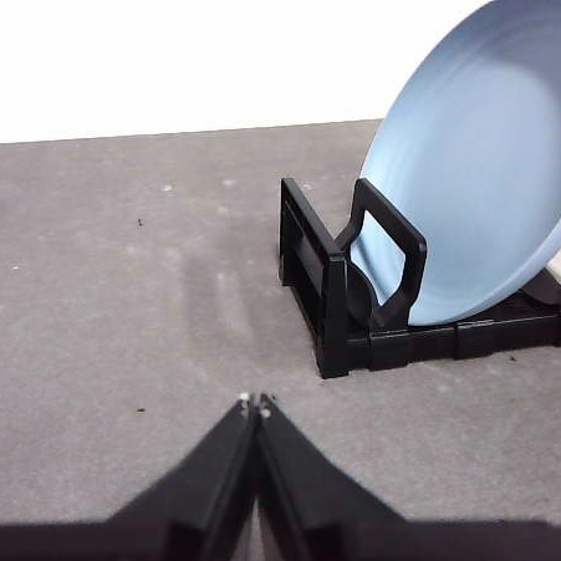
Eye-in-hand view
Input: If the robot picked up the blue plate at column 489, row 154, which way would it have to carry it in the image to reach the rack at column 360, row 332, down or up?
Output: down
Input: Which horizontal direction in the frame leads the blue plate at column 489, row 154 to the rack at column 360, row 332?
Output: left
